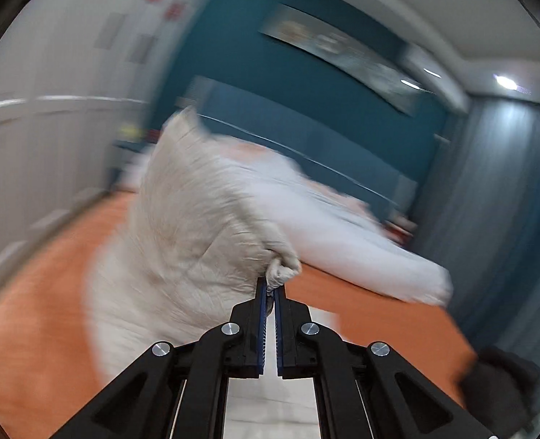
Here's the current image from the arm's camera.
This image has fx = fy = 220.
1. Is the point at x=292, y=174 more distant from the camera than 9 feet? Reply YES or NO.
NO.
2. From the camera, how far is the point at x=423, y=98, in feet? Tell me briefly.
Looks like 5.2 feet.
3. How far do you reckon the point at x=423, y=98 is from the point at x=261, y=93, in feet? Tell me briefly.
approx 5.3 feet
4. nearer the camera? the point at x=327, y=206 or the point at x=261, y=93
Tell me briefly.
That's the point at x=327, y=206.
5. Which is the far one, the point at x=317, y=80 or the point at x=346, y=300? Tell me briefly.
That's the point at x=317, y=80.
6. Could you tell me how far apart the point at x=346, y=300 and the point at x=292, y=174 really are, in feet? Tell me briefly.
About 2.5 feet apart.
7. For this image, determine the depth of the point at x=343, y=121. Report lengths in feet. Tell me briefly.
I'd estimate 5.1 feet.
